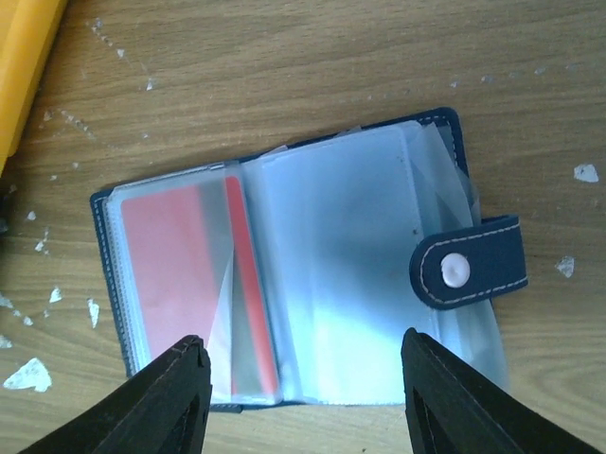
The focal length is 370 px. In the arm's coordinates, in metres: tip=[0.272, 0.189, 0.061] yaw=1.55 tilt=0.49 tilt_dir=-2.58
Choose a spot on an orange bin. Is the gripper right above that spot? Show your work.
Orange bin: pixel (28, 21)
Where the gripper would land: (337, 313)
Gap right in the image ≈ -0.115 m
Gap up in the image ≈ 0.111 m
Image right, in the arm's axes = (cos(yaw), sin(yaw)) = (cos(1.55), sin(1.55)) = (0.021, 1.000)
Image up, in the arm's axes = (-sin(yaw), cos(yaw)) = (-1.000, 0.021)
Move = gap right * image right + gap up * image up = -0.115 * (0.021, 1.000) + 0.111 * (-1.000, 0.021) = (-0.113, -0.113) m
Target = tip + move = (0.272, 0.189) + (-0.113, -0.113) = (0.159, 0.076) m
Length of the move = sqrt((-0.113)^2 + (-0.113)^2) = 0.160 m
Lined up (within 0.02 m)? 0.160 >= 0.02, so no
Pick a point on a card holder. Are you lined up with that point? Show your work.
Card holder: pixel (297, 254)
Where the gripper would land: (337, 313)
Gap right in the image ≈ -0.014 m
Gap up in the image ≈ 0.021 m
Image right, in the arm's axes = (cos(yaw), sin(yaw)) = (cos(1.55), sin(1.55)) = (0.021, 1.000)
Image up, in the arm's axes = (-sin(yaw), cos(yaw)) = (-1.000, 0.021)
Move = gap right * image right + gap up * image up = -0.014 * (0.021, 1.000) + 0.021 * (-1.000, 0.021) = (-0.021, -0.014) m
Target = tip + move = (0.272, 0.189) + (-0.021, -0.014) = (0.251, 0.175) m
Length of the move = sqrt((-0.021)^2 + (-0.014)^2) = 0.025 m
Lined up (within 0.02 m)? 0.025 >= 0.02, so no
